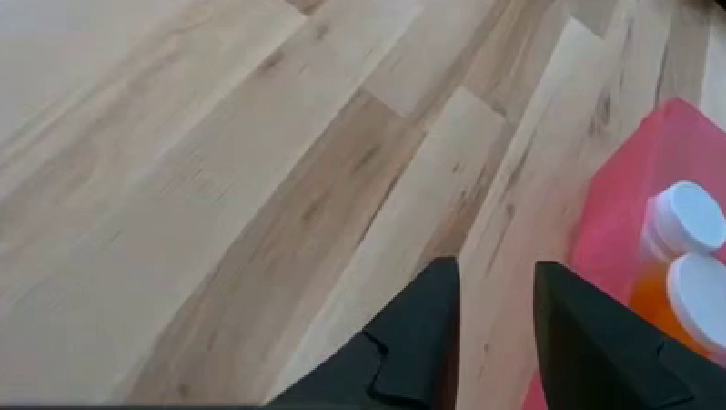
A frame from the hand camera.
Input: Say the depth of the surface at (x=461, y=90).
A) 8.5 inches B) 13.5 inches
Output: B)
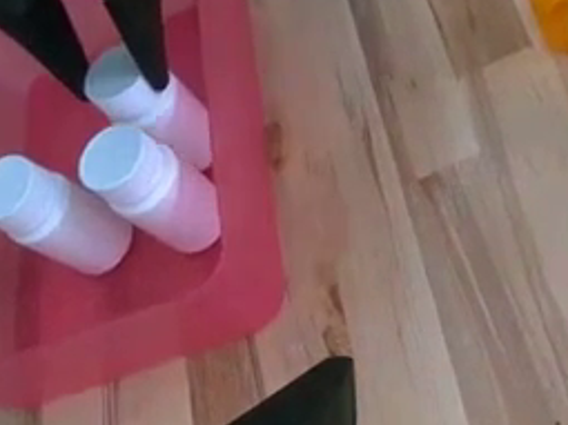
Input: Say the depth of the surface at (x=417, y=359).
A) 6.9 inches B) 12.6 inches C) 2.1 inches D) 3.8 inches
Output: B)
